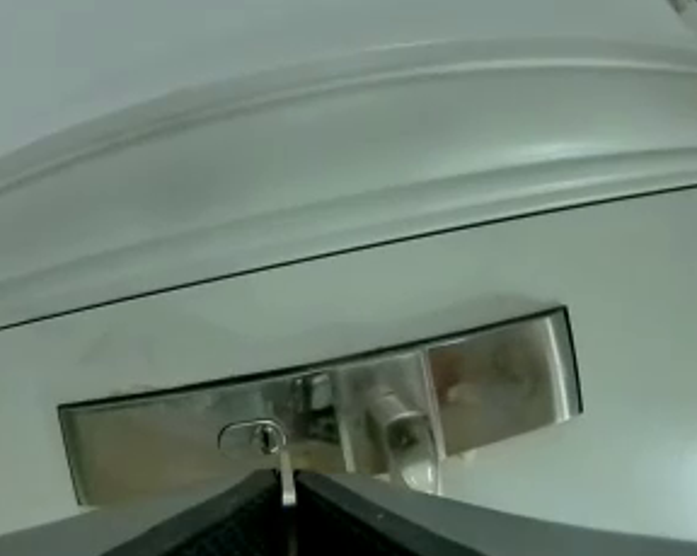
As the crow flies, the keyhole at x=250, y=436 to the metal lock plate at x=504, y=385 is 6 in.
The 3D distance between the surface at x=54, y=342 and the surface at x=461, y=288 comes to 10 in.
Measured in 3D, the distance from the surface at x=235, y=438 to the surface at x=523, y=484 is 7 in.
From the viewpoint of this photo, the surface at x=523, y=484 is 8 in away.
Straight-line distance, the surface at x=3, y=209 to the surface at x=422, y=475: 11 in.
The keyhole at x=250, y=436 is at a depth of 7 in.
